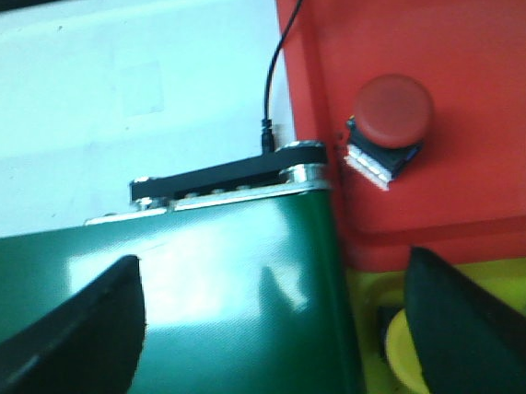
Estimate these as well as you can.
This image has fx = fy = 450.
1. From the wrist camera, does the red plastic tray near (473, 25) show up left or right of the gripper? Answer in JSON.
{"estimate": "right"}
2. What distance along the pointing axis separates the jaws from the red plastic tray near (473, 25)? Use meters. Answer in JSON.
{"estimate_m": 0.222}
